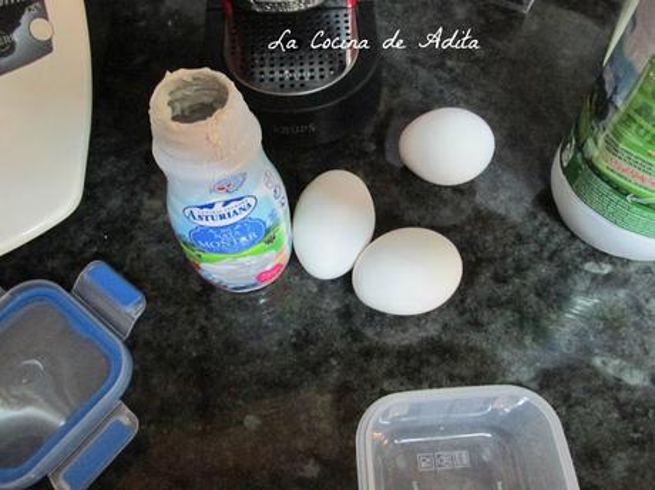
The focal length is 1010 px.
width (the bottle neck at (202,121)) (centimetres) ... 5
the bottle neck at (202,121)-the white egg at (333,224) closer to camera ... bottle neck
the white egg at (333,224) grasp width (centimetres) ... 4
the blue and white label at (229,237) end-to-end length (centimetres) ... 4
